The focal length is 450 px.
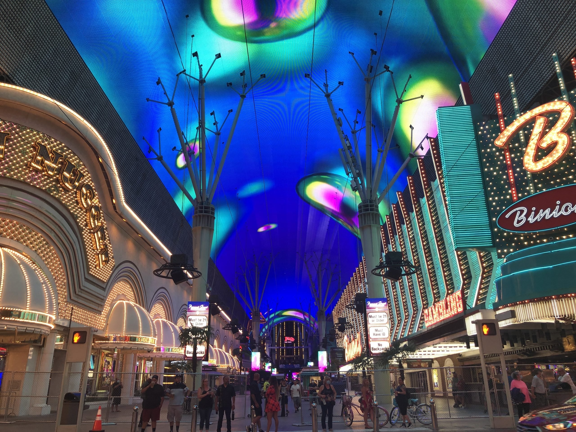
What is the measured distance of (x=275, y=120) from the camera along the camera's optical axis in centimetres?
3167

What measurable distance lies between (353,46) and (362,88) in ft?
10.3

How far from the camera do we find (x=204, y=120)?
23.1m

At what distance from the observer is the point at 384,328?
18688 mm

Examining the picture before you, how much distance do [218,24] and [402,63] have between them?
31.7ft

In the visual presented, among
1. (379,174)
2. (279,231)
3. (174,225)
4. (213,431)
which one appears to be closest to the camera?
(213,431)

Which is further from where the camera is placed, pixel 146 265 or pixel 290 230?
pixel 290 230

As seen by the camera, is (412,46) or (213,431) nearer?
(213,431)

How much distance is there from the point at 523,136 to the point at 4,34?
58.1ft

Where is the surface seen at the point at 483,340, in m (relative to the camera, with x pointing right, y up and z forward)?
(4.80, -3.05, 10.97)

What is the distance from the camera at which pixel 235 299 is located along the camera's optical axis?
68.4 metres

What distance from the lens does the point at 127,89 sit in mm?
21406

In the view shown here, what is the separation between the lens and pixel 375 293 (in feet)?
66.8

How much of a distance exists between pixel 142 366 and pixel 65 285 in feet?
39.9

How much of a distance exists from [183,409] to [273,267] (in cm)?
4909

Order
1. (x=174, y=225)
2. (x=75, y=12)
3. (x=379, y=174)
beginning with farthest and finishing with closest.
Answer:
(x=174, y=225), (x=379, y=174), (x=75, y=12)

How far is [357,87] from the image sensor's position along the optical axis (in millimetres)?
26766

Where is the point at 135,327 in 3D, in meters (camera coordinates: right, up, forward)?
(-7.26, -5.33, 21.31)

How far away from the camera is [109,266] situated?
20.4 metres

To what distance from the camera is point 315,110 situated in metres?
31.0

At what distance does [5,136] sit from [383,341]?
15325mm

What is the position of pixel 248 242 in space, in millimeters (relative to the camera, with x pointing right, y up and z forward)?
(-4820, -3209, 54344)

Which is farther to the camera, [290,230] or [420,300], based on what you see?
[290,230]
